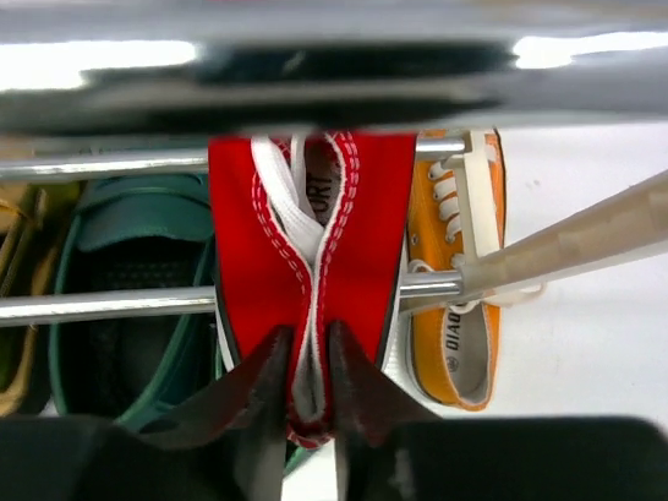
Looking from the camera, how much further away is the spot at pixel 206,252 than the spot at pixel 239,257 (cm)? Answer: 11.5
Give the depth of the spot at pixel 655,382 relative to the camera. (in cm) Answer: 38.7
Is it more than 15 cm from the camera to the spot at pixel 272,488? Yes or no? Answer: No.
Give the depth of the spot at pixel 104,459 relative to the camera. (in cm) Answer: 3.2
